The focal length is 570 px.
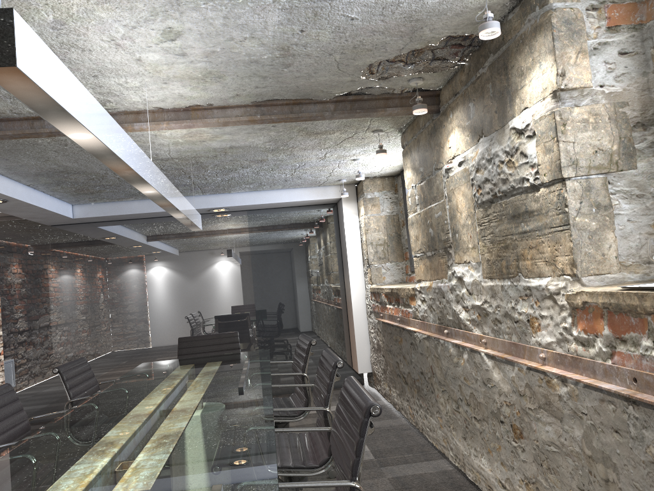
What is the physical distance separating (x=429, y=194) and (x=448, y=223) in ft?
1.20

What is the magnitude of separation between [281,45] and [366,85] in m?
0.70

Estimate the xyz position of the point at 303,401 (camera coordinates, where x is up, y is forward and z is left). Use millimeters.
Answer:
(-922, 3357, 138)

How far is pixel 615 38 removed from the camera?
1.96m

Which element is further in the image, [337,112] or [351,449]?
[337,112]

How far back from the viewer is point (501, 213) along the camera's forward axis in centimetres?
243

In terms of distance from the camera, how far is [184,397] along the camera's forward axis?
257 centimetres

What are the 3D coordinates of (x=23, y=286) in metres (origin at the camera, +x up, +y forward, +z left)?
(-0.43, 5.88, 3.16)

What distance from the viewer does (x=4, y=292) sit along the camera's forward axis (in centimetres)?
586

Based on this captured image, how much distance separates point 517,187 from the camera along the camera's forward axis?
7.34 feet

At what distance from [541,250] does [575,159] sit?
1.22ft

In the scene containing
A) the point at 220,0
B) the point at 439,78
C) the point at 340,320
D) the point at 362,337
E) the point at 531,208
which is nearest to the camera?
the point at 220,0

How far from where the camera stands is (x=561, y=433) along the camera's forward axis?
2.08 meters

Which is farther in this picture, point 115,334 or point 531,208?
point 115,334

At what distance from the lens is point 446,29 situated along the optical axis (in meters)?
2.32

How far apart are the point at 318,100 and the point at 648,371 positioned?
6.92 ft

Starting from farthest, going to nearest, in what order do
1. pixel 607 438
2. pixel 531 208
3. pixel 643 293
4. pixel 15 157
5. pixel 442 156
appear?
pixel 15 157, pixel 442 156, pixel 531 208, pixel 607 438, pixel 643 293

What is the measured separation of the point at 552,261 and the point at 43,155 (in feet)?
10.5

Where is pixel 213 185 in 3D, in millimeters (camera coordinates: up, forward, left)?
(558, 5296, 1060)

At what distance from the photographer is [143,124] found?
295 cm

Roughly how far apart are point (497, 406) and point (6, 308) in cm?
521

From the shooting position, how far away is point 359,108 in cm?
312

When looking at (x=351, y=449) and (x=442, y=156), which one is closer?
(x=351, y=449)
